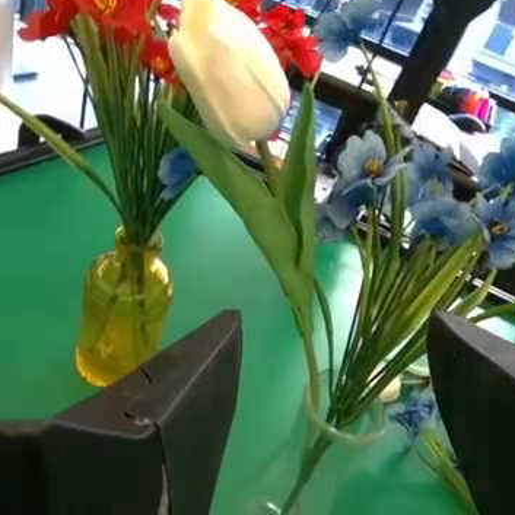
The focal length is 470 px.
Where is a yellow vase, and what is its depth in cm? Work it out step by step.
Pixel: (121, 307)
Endpoints: (81, 300), (167, 318)
Span in pixels = √((167 − 81)² + (318 − 300)²) = 88 px
Real span ≈ 6.6 cm
Distance = focal length × real span ÷ span in pixels = 470 × 6.6 ÷ 88 = 35.2 cm
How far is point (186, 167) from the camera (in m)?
0.256
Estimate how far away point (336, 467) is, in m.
0.406
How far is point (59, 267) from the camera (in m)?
0.483
